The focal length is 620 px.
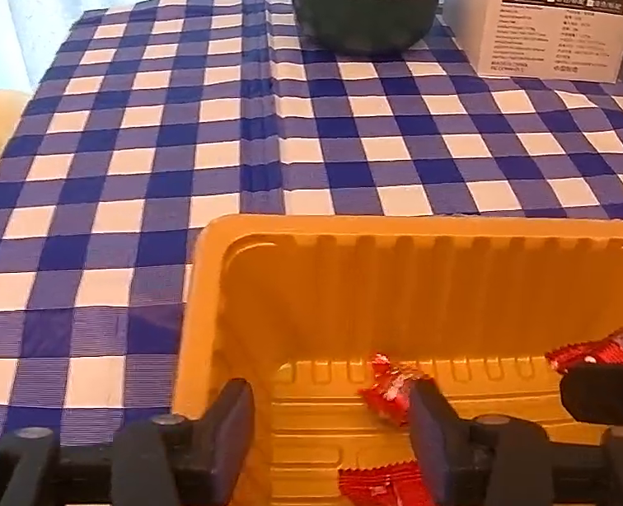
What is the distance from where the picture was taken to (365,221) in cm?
24.8

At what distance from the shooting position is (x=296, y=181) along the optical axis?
364 mm

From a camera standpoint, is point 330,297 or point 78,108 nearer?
point 330,297

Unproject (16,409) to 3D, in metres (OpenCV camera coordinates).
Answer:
(-0.134, 0.071, 0.249)

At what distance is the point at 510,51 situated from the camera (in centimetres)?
45.5

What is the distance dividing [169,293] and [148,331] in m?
0.024

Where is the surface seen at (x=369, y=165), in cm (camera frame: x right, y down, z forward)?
(3.6, -5.4, 37.8)

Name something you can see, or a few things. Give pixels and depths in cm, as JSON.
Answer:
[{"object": "orange plastic tray", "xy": [437, 250], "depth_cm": 24.7}, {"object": "checked table", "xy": [203, 151], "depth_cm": 38.6}]

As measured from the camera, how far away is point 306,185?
360 mm

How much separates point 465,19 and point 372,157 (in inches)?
7.50

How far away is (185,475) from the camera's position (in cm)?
9.3

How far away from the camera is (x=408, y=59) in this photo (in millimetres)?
484

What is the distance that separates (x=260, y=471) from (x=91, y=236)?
0.173 metres

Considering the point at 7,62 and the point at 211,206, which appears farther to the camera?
the point at 7,62

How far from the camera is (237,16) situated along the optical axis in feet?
1.783

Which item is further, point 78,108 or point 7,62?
point 7,62

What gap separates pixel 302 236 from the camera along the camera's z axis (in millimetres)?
244

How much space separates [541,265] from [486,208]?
10.2cm
